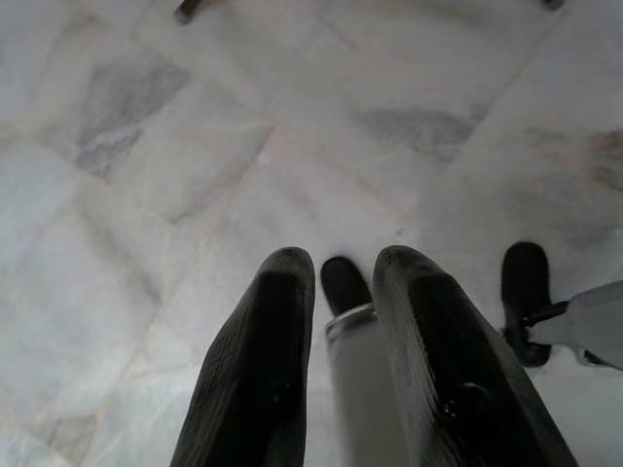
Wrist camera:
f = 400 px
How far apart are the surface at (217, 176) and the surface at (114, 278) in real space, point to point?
25.9 centimetres.

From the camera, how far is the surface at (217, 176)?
68.4 centimetres.

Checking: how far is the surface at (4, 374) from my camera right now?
71.4 centimetres.

